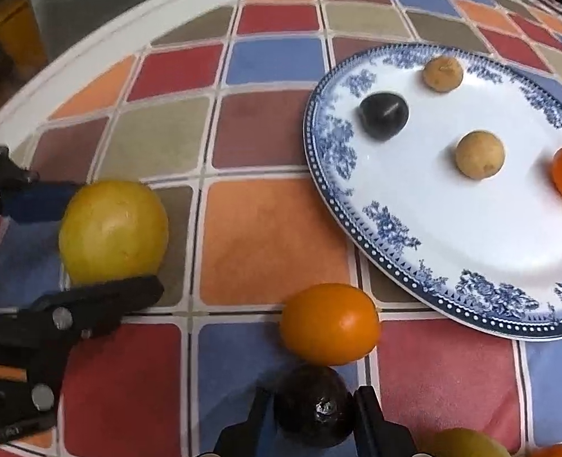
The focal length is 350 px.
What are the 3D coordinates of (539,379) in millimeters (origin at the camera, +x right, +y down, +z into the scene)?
(125, 66, 121)

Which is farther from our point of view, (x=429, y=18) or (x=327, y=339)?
(x=429, y=18)

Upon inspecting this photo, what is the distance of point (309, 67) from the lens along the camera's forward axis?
0.23 m

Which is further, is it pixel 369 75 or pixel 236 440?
pixel 369 75

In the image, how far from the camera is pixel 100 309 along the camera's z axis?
0.363ft

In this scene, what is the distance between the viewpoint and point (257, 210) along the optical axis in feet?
0.57

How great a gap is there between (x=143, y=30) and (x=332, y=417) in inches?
14.47

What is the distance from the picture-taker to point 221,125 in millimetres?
206

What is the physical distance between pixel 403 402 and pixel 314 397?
0.177 feet

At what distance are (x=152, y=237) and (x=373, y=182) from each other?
0.11m

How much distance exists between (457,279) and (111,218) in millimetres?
146

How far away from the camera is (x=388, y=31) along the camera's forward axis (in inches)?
10.18

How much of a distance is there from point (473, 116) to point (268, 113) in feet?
0.44

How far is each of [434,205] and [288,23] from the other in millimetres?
212

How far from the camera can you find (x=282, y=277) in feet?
0.51

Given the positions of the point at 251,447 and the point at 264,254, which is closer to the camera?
the point at 251,447

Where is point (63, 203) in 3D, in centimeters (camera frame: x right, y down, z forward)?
(-9.7, -1.6, 13.4)

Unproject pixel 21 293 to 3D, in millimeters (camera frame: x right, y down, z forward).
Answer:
(-156, 28, 163)

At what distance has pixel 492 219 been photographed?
161 mm

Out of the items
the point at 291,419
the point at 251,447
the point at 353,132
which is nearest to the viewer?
the point at 251,447

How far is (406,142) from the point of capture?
0.612 ft

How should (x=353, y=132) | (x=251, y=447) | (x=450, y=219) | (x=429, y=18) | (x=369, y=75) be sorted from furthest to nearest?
(x=429, y=18) > (x=369, y=75) > (x=353, y=132) > (x=450, y=219) > (x=251, y=447)

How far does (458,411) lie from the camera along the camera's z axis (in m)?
0.12
